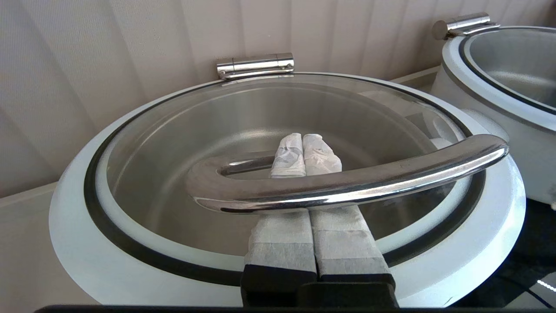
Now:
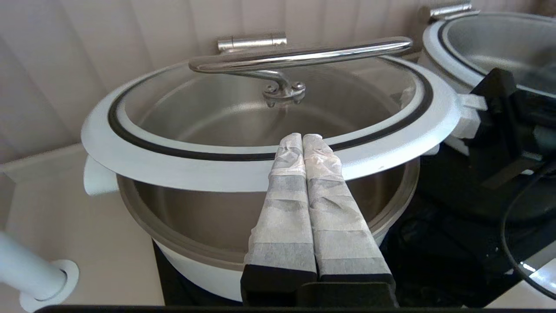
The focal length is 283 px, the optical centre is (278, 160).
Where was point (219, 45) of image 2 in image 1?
[218, 68]
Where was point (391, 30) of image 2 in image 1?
[402, 48]
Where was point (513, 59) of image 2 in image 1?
[539, 74]
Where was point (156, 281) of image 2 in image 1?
out of view
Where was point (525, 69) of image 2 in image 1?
[552, 86]
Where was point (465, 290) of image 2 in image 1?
out of view
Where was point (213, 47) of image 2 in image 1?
[211, 71]
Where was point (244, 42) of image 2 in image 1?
[246, 64]
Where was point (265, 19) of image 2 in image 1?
[269, 40]
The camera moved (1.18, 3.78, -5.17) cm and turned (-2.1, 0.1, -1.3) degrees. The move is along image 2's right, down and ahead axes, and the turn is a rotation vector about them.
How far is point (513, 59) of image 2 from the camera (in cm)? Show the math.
Match in image 1: (539, 74)
Lens distortion: small
Without the rotation = (539, 74) rotated by (2.1, -0.1, 1.3) degrees = (543, 69)
Disparity in x = 543 - 513 = 30 px
Pixels from centre = 543 - 278 = 265 px
Depth = (focal length × move right - pixels from centre × move ahead) / disparity = (283 × 1.18 - 265 × (-5.17)) / 30 = (333.94 - (-1370.05)) / 30 = 1703.99 / 30 = 56.8 cm
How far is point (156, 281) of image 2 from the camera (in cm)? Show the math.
Match in image 1: out of view, so can't triangulate
Depth ≈ 32.0 cm
